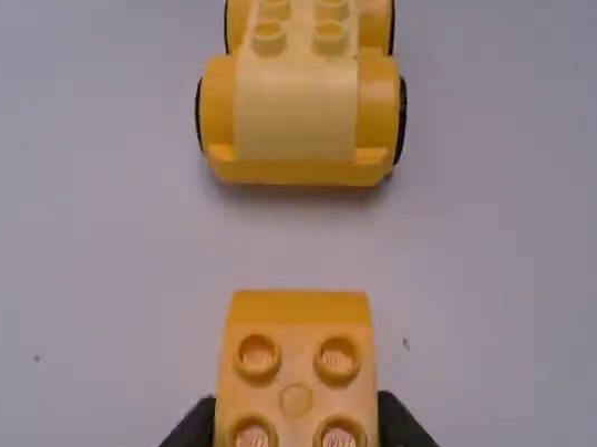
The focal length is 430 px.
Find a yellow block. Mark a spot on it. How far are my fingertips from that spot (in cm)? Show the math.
Where the fingertips would meet: pixel (297, 417), depth ≈ 9.5 cm
Yellow block: pixel (297, 438), depth ≈ 7.9 cm
Forward = object depth − fingertip depth = 7.9 − 9.5 = -1.6 cm
Right of the fingertips ≈ 0.0 cm
Down from the fingertips ≈ -0.2 cm
Straight-line distance = √(forward² + right² + down²) = √((-1.6)² + 0.0² + (-0.2)²) = 1.6 cm
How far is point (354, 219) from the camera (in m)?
0.132
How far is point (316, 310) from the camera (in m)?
0.094
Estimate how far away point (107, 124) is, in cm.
15.9
